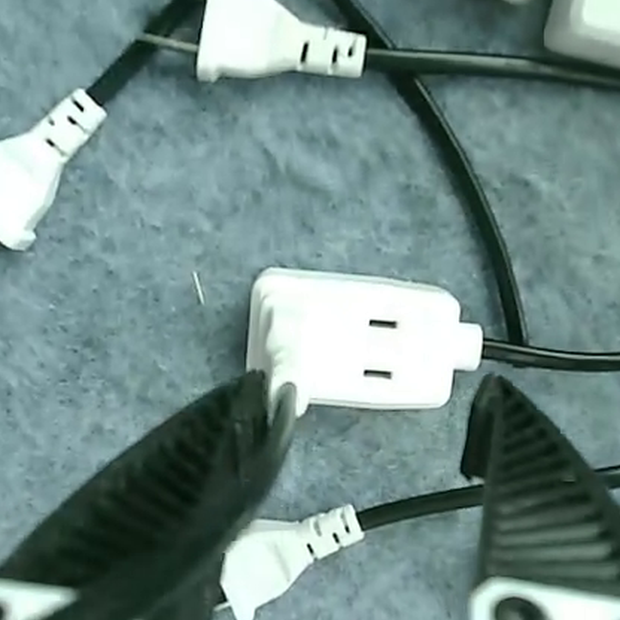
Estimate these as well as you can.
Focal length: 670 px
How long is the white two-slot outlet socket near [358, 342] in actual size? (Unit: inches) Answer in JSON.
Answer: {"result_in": 2.2}
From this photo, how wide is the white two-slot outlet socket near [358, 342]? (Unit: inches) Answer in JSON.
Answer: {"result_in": 1.2}
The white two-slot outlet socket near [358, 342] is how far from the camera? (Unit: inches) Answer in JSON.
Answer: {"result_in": 6.1}
